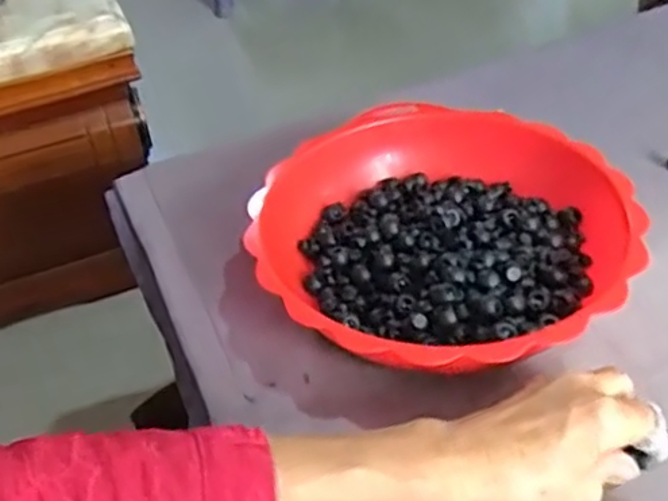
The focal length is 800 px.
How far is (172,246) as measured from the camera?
0.622 meters

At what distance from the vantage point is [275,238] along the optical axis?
0.552 metres

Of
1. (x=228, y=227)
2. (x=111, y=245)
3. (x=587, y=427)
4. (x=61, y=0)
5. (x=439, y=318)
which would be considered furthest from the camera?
(x=111, y=245)

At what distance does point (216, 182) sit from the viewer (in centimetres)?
71.7

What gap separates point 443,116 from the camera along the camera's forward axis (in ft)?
1.989

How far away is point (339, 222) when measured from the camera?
58.3 centimetres

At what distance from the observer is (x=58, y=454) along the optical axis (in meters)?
0.345

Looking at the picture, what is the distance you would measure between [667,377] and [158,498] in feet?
1.012

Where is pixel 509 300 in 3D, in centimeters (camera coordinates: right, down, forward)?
(10.2, 2.9, 47.5)

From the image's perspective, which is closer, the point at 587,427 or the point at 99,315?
the point at 587,427

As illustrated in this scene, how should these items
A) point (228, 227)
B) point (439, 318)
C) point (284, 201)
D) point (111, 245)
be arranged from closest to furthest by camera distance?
point (439, 318)
point (284, 201)
point (228, 227)
point (111, 245)

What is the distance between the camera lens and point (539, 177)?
58.5 centimetres

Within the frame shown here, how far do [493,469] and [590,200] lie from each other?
0.797 feet

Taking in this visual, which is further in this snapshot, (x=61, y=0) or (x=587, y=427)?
(x=61, y=0)

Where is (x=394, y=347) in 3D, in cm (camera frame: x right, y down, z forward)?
(3.2, 5.2, 43.9)

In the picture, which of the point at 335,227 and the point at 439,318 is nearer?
the point at 439,318

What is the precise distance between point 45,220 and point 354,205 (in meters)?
0.824

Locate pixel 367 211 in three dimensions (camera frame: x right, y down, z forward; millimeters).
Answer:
(24, -29, 578)

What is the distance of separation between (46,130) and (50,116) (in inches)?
0.82

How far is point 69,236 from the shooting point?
1.309 metres

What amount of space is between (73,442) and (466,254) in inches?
10.54

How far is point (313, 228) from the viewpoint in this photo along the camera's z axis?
0.581m

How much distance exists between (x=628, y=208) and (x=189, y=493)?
31.9 centimetres
